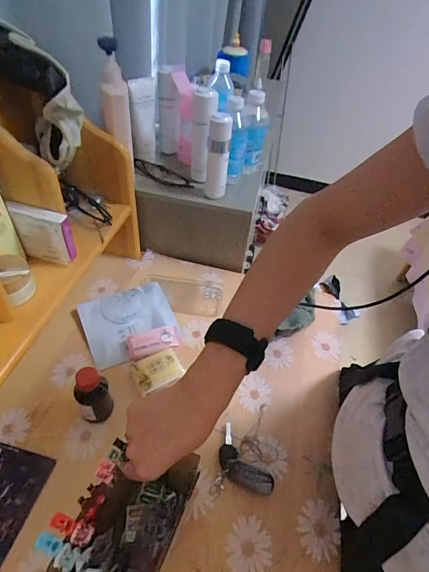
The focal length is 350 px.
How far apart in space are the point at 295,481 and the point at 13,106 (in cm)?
65.2

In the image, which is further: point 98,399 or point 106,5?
point 106,5

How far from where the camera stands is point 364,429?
0.343 m

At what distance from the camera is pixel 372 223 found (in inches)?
12.85

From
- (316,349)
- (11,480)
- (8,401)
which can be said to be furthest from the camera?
(316,349)

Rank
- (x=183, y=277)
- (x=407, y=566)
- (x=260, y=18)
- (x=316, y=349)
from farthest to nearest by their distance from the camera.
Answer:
1. (x=260, y=18)
2. (x=183, y=277)
3. (x=316, y=349)
4. (x=407, y=566)

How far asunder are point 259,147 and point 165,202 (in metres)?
0.226

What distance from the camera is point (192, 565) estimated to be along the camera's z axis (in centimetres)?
39.9

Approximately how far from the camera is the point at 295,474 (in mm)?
475

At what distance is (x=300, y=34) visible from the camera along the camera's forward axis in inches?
59.50

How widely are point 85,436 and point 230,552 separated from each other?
0.236 m

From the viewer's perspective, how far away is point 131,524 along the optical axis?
16.06 inches

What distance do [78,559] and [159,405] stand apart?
15.6 cm

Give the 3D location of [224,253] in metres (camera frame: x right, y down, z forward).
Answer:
(0.020, -0.067, 0.727)

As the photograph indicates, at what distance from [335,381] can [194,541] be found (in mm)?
315

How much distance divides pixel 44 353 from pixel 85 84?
0.497m

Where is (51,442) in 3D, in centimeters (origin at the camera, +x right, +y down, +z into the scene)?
(-22.2, 21.4, 47.6)

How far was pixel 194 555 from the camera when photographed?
0.406 m

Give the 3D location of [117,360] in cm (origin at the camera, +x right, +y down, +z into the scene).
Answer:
(-16.1, 12.3, 57.7)

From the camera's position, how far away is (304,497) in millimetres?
458

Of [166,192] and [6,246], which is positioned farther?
[166,192]

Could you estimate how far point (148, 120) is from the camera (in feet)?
2.242
